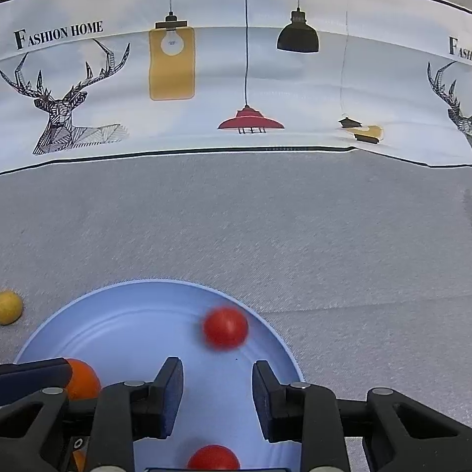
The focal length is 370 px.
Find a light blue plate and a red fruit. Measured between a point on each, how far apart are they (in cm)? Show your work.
Light blue plate: at (126, 328), depth ≈ 27.1 cm
Red fruit: at (225, 328), depth ≈ 25.2 cm
Offset in the image plane ≈ 7.4 cm
Depth offset = 27.1 - 25.2 = 1.9 cm
Distance = sqrt(offset in the image plane^2 + depth offset^2) = sqrt(7.4^2 + 1.9^2) = 7.6 cm
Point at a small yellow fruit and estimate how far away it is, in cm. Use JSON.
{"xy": [7, 305], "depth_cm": 27.0}
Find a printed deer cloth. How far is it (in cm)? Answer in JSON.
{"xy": [187, 58], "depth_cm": 43.7}
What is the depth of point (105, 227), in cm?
34.0
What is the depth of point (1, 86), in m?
0.427
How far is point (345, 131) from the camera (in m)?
0.419
